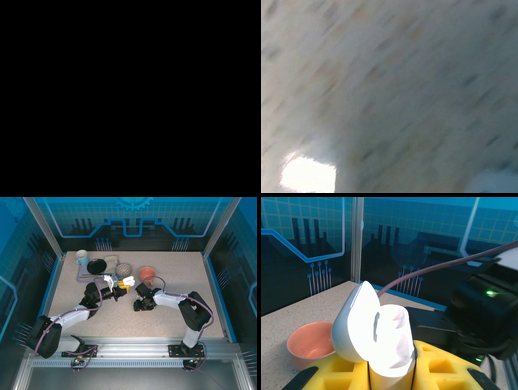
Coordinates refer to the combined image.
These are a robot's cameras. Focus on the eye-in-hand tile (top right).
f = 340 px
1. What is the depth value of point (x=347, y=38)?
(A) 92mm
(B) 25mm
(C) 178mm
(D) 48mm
A
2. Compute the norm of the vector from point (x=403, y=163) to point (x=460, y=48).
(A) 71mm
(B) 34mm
B
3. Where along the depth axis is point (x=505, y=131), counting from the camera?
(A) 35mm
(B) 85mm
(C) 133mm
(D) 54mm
B
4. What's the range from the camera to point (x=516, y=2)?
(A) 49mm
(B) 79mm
B
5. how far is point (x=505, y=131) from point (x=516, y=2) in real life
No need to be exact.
31mm
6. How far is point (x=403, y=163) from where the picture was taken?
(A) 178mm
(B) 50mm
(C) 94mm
C
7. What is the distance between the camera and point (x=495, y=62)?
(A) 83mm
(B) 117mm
A
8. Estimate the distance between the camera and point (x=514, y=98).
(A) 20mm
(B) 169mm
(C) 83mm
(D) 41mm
C
